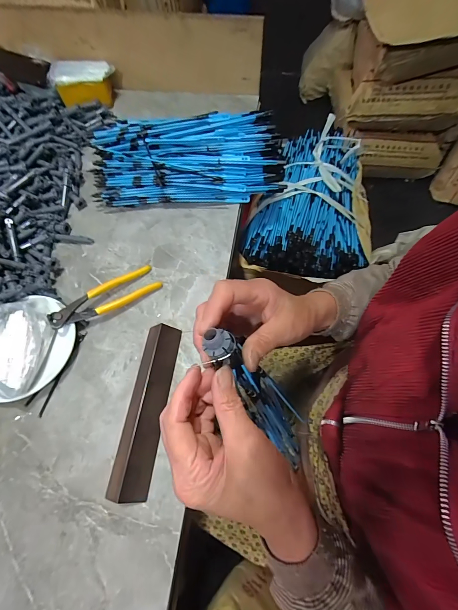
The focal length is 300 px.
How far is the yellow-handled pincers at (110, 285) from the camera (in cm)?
45.3
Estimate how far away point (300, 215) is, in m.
0.608
